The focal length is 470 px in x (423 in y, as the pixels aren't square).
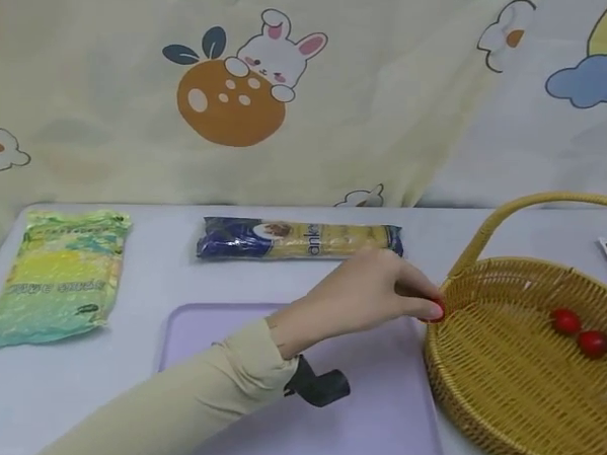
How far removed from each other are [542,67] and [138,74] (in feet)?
1.562

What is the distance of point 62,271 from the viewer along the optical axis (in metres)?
0.592

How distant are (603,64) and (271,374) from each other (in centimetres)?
53.8

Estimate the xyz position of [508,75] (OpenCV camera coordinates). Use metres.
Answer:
(0.247, -0.204, 0.567)

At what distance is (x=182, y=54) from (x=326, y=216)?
0.329 metres

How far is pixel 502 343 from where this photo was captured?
0.589 meters

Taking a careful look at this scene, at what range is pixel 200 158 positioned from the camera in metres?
0.634

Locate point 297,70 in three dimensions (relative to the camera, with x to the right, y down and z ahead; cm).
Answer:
(-0.6, -19.0, 50.4)

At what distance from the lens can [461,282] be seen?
0.603 m

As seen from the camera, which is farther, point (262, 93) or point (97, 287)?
point (97, 287)

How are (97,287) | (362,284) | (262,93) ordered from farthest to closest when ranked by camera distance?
1. (97,287)
2. (262,93)
3. (362,284)

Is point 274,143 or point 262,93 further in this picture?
point 274,143

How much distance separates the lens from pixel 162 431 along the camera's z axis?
14.47 inches

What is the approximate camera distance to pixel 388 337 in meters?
0.589

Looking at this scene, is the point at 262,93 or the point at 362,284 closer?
the point at 362,284

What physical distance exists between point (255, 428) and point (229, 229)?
278 mm

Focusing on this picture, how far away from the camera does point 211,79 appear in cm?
52.8

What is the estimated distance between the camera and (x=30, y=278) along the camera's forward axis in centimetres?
58.1

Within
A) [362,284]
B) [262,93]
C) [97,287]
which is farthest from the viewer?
[97,287]

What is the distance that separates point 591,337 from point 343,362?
0.961 ft

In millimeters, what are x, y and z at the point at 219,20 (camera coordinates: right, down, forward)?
(-86, -236, 469)

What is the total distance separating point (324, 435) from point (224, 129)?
1.313 feet

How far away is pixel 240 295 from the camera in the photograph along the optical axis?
61.2 cm
